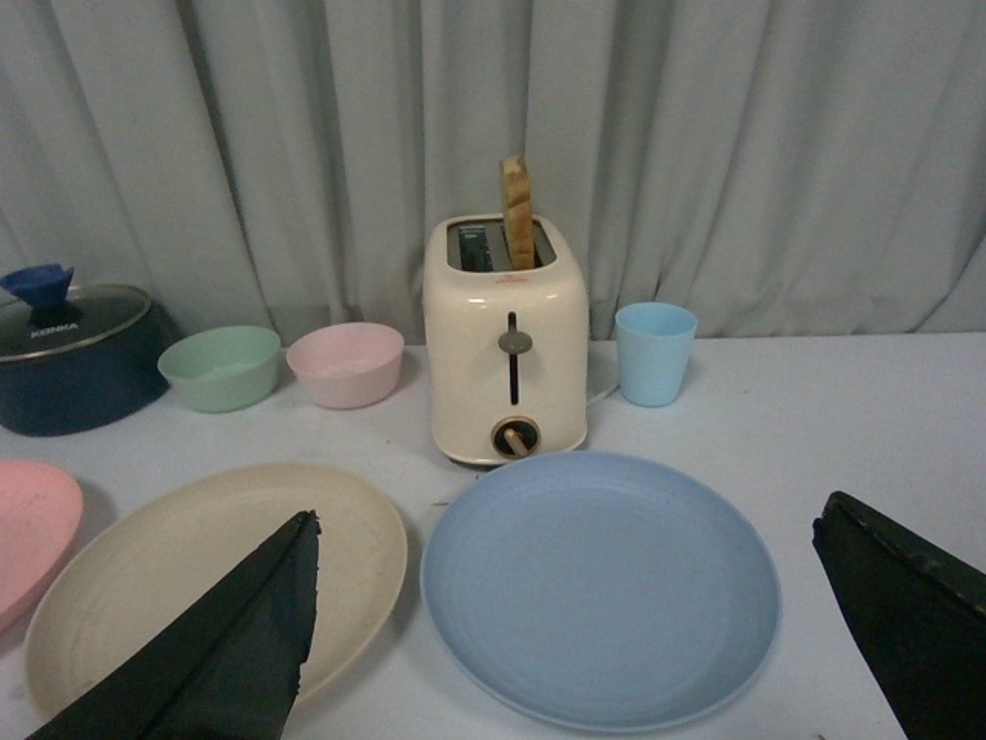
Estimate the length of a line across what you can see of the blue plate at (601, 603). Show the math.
Real size ≈ 21.8 cm
Edge pixels: (445, 513), (757, 670)
Apparent size = √((757 - 445)² + (670 - 513)²) = 349 px
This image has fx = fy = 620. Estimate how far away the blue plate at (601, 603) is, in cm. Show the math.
Depth = focal length × real size / apparent size = 620 × 21.8 / 349 = 38.7 cm
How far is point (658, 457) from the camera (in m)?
0.539
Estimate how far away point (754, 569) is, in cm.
40.1
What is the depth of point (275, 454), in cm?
56.0
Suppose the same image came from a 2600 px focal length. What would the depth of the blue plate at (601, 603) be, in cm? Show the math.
Depth = focal length × real size / apparent size = 2600 × 21.8 / 349 = 162.4 cm
